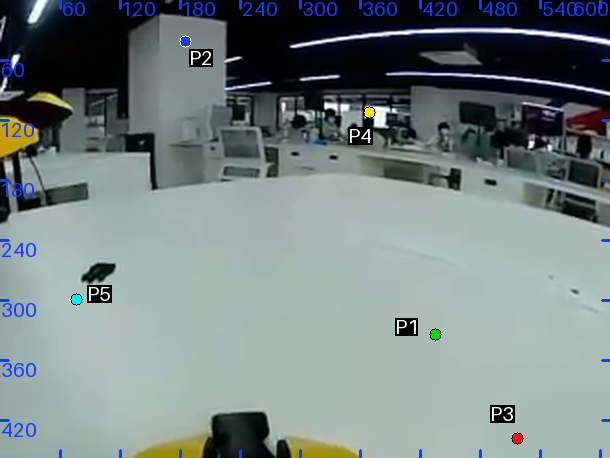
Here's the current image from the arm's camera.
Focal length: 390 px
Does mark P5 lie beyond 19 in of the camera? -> no
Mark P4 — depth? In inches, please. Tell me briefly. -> It's about 212.0 in away.
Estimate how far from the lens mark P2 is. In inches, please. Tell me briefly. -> It's 178.0 in away.
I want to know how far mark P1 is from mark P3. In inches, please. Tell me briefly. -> Close to 3.5 in.
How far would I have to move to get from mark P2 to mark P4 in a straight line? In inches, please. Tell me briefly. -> About 106.5 in, straight-line.
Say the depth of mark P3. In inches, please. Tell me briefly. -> It's roughly 4.8 in from the lens.
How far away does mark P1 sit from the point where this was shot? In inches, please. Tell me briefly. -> Mark P1 sits about 8.1 in away.
